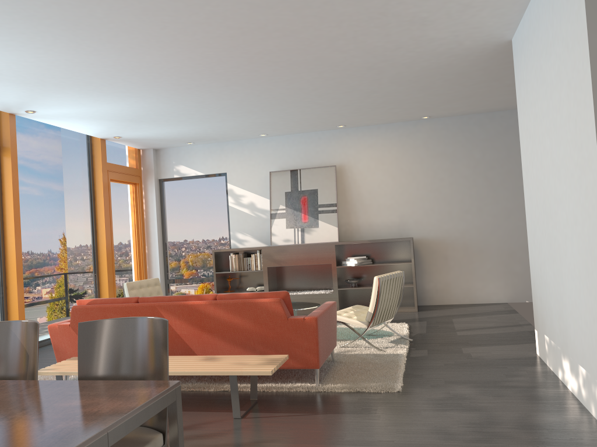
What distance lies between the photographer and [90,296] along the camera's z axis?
8.37 meters

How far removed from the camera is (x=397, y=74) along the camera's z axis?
20.1 ft

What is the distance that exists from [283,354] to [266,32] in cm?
283

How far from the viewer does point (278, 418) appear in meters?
3.75

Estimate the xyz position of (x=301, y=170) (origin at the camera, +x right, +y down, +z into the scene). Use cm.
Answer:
(6, -86, 913)

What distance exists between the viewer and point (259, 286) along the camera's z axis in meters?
9.26

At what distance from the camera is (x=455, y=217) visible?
864 centimetres

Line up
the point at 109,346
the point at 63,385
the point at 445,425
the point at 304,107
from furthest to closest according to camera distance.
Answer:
1. the point at 304,107
2. the point at 445,425
3. the point at 109,346
4. the point at 63,385

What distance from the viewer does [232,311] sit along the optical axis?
441 cm

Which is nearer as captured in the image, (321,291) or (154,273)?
(321,291)

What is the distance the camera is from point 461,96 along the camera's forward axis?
7.36m

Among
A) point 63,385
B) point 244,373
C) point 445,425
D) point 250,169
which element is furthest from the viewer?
point 250,169

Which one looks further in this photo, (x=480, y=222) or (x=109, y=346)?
(x=480, y=222)

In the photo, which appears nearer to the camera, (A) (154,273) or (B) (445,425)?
(B) (445,425)

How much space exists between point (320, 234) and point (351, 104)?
7.88ft

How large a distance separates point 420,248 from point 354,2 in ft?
17.7

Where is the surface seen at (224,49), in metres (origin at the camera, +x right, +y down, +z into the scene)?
(-0.71, -1.63, 4.95)

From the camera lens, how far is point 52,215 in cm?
763

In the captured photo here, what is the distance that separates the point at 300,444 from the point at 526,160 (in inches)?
133

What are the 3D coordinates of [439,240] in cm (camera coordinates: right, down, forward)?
(237, 36, 870)

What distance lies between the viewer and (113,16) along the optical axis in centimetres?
409

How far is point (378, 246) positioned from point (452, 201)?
4.76ft

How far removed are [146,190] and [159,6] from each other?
6234mm
